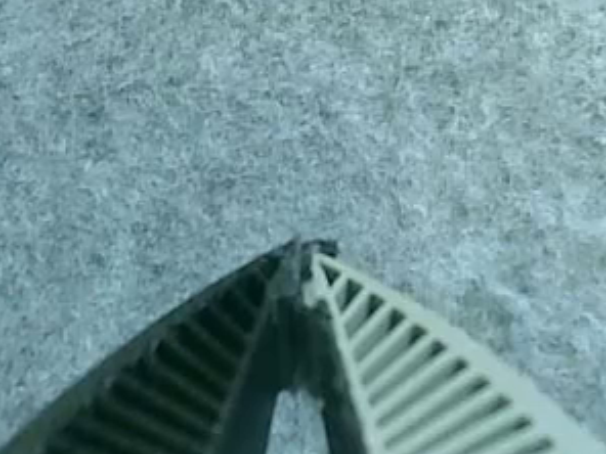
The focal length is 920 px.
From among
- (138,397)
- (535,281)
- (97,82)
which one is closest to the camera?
(138,397)

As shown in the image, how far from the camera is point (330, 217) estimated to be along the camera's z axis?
18.9cm

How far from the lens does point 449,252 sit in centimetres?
18.3

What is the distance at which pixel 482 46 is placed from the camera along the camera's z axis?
0.631 feet

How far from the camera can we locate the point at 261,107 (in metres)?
0.197

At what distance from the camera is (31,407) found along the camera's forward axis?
188 mm

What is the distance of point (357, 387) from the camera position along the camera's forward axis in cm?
9.5

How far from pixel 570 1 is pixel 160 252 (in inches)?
3.99

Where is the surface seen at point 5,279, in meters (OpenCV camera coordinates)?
(-0.061, 0.010, 0.196)

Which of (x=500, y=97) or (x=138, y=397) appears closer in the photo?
(x=138, y=397)

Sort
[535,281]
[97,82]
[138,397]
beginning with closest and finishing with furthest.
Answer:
1. [138,397]
2. [535,281]
3. [97,82]

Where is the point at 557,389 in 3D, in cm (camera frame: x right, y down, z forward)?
(4.7, 3.0, 17.4)

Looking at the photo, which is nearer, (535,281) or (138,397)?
(138,397)

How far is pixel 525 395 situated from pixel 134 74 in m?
0.135

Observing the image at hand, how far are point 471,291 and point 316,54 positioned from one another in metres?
0.061

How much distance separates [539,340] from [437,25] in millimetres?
69

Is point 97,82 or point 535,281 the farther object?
point 97,82

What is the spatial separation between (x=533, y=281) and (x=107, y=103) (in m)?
0.098

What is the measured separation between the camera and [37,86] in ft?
0.676

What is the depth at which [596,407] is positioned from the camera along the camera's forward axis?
0.172 meters

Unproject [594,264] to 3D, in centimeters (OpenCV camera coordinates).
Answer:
(5.6, 0.7, 17.8)

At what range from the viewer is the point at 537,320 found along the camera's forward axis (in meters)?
0.177

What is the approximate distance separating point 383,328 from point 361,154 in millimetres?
88
